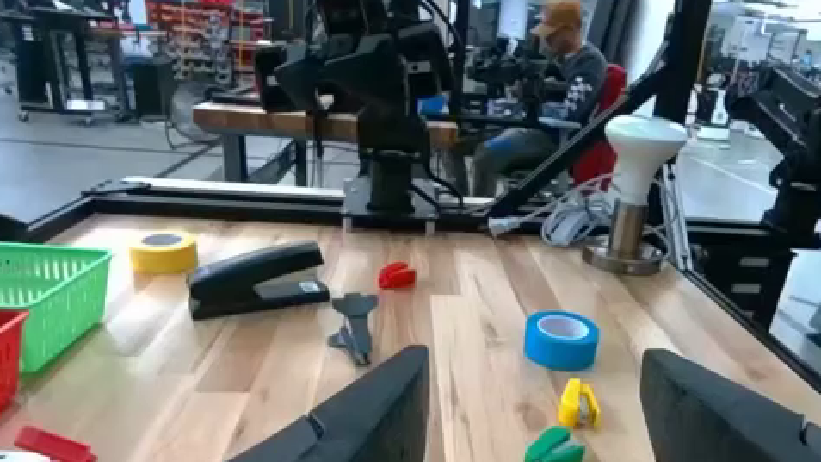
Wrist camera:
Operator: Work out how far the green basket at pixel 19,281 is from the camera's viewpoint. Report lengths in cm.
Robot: 45.7 centimetres
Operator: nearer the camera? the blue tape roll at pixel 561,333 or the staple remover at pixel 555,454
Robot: The staple remover
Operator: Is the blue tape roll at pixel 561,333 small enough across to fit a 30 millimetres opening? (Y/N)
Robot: N
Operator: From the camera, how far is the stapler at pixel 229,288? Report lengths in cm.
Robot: 47.8 centimetres
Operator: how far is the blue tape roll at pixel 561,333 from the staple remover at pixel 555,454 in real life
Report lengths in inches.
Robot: 6.0 inches
